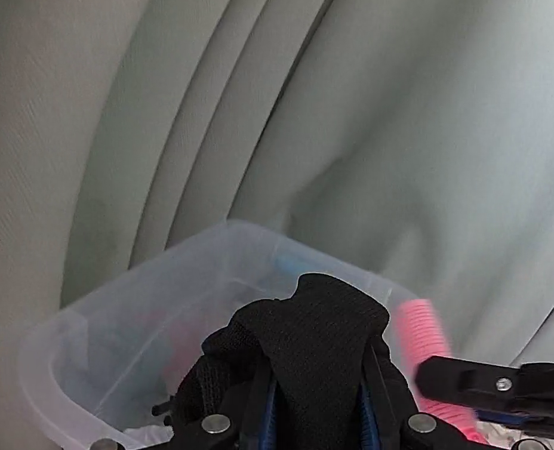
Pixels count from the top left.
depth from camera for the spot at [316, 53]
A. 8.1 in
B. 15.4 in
B
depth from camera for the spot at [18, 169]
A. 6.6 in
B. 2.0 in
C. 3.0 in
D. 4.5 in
A
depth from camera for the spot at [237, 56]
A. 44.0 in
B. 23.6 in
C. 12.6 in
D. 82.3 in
C
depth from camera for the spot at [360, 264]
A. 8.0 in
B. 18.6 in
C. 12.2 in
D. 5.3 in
B
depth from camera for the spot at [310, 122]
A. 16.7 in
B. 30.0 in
A
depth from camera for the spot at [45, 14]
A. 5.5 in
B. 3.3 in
A
